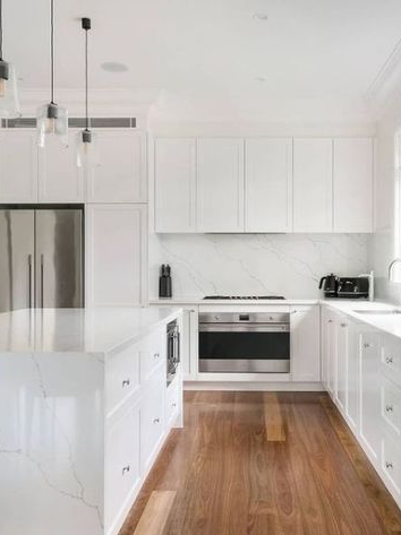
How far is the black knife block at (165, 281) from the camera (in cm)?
496.5
